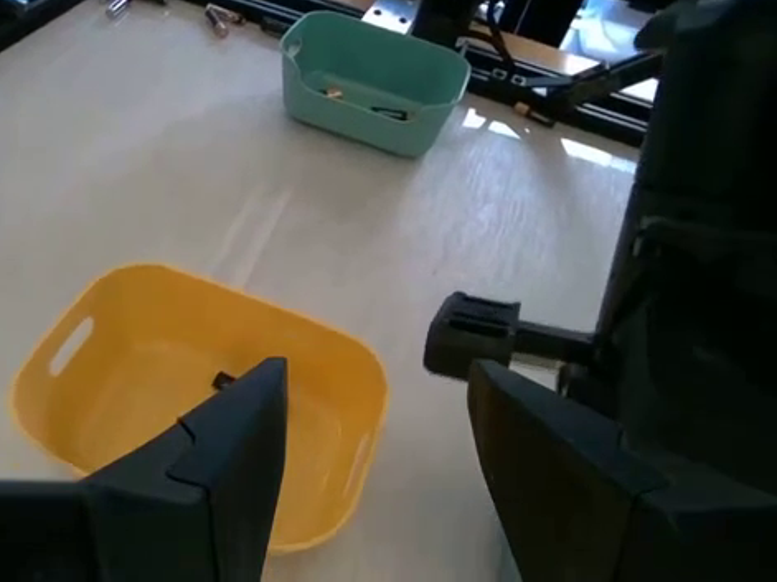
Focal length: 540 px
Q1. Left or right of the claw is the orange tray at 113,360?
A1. Left.

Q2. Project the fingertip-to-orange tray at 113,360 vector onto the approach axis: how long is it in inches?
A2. 6 inches.

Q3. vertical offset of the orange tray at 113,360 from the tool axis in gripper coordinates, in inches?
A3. Down by 3 inches.

